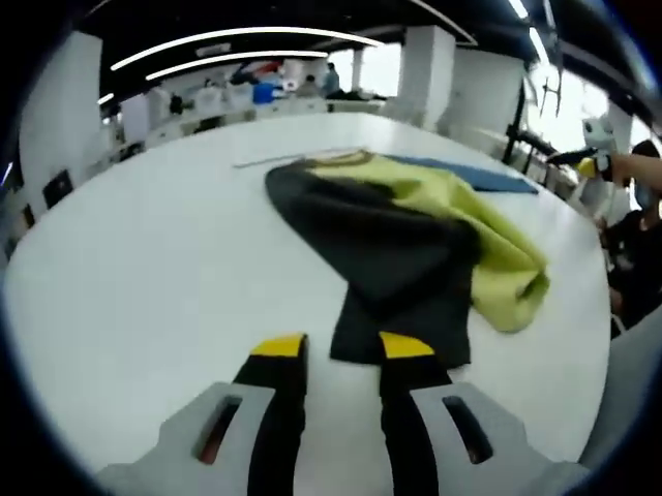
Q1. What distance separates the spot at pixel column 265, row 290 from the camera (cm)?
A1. Its depth is about 15.1cm.

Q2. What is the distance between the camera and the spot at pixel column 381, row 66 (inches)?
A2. 150.9in from the camera.

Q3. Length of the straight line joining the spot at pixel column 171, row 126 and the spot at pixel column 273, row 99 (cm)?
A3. ~111.0cm

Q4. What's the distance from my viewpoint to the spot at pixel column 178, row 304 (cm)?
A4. Somewhere near 13.0cm.

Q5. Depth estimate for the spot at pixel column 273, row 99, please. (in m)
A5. Around 1.915m.

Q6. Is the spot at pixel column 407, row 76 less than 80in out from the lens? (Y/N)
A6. N

